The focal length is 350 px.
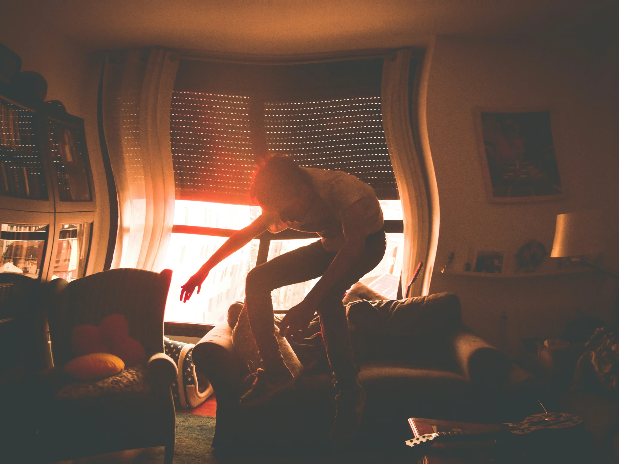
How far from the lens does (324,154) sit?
326 cm

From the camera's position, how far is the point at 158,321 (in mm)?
2090

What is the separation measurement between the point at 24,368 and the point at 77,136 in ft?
5.40

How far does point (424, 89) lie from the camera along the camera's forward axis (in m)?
2.87

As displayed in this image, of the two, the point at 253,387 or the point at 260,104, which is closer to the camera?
the point at 253,387

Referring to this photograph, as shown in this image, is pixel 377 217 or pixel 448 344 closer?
pixel 377 217

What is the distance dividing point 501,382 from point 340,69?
8.75 feet

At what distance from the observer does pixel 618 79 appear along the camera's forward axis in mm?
2668

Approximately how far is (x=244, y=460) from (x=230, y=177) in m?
2.28

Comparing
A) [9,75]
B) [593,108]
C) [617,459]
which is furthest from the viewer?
[593,108]

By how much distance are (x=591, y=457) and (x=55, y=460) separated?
83.1 inches

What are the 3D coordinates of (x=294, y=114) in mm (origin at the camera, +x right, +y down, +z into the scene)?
(-137, -1072, 3227)

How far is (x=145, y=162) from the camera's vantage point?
123 inches

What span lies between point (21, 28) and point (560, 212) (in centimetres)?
417

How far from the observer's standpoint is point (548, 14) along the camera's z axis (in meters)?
2.45

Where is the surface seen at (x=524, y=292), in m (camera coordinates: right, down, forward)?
(1.70, 0.48, 2.78)

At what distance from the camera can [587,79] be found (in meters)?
2.78

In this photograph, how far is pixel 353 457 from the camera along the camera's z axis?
1.90 metres

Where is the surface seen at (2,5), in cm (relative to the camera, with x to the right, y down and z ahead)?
(-200, -148, 232)

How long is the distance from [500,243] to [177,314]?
9.57ft

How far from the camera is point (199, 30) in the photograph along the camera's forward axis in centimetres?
276

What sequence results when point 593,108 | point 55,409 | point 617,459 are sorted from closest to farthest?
point 617,459 < point 55,409 < point 593,108

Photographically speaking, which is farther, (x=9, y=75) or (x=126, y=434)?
(x=9, y=75)
